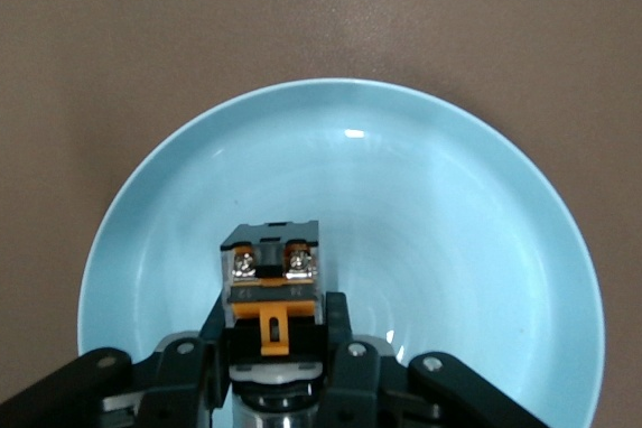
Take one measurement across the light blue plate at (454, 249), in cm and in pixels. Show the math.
Physical span ≈ 16.8 cm
Edges: (117, 198), (595, 277)
Span in the image = √((595 - 117)² + (277 - 198)²) = 484 px
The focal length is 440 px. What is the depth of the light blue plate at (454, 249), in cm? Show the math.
Depth = focal length × physical span / span in the image = 440 × 16.8 / 484 = 15.3 cm
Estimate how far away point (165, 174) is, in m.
0.159
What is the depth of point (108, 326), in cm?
16.3
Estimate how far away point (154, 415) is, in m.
0.085
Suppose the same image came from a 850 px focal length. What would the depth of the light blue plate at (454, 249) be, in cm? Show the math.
Depth = focal length × physical span / span in the image = 850 × 16.8 / 484 = 29.5 cm
